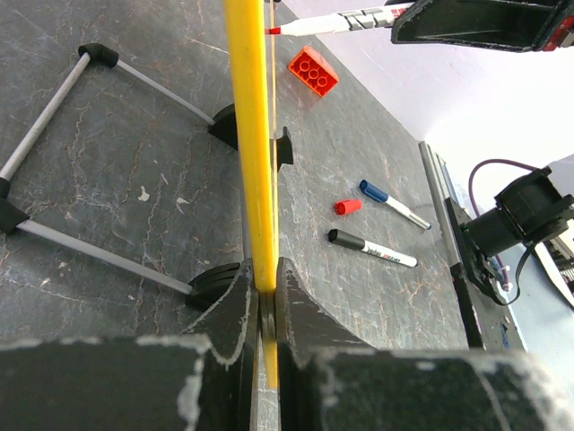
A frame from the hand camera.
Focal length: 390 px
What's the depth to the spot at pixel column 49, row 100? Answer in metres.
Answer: Roughly 0.206 m from the viewpoint.
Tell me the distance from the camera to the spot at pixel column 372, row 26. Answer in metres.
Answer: It's roughly 0.211 m from the lens.
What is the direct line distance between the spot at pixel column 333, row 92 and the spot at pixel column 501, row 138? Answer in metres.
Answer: About 0.454 m, straight-line.
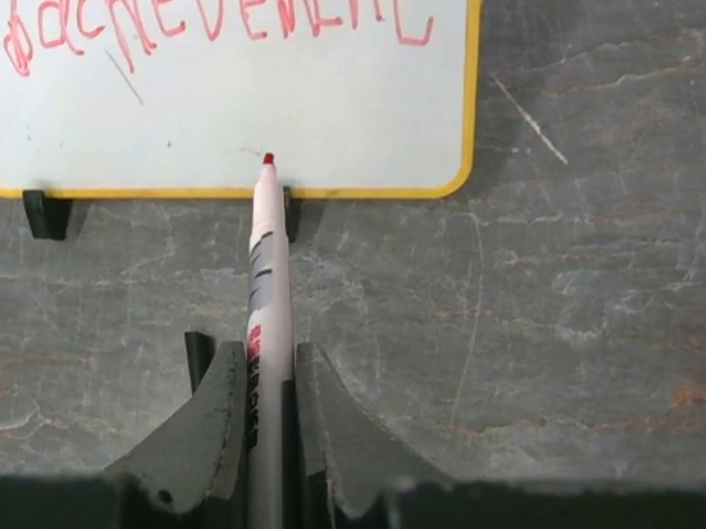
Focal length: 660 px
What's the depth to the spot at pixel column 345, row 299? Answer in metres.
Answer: Roughly 0.369 m from the viewpoint.
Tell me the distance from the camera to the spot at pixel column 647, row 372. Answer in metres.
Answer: It's roughly 0.341 m from the lens.
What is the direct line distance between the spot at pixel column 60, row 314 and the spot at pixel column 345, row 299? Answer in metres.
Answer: About 0.177 m, straight-line.
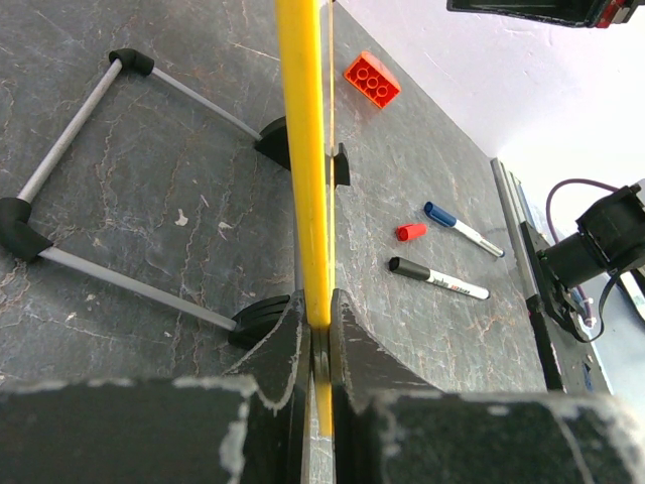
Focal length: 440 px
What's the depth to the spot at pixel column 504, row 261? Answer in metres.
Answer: Roughly 0.520 m from the viewpoint.
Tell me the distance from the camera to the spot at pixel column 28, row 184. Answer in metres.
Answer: It's roughly 0.171 m from the lens.
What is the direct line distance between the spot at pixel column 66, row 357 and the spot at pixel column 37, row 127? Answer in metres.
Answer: About 0.107 m, straight-line.
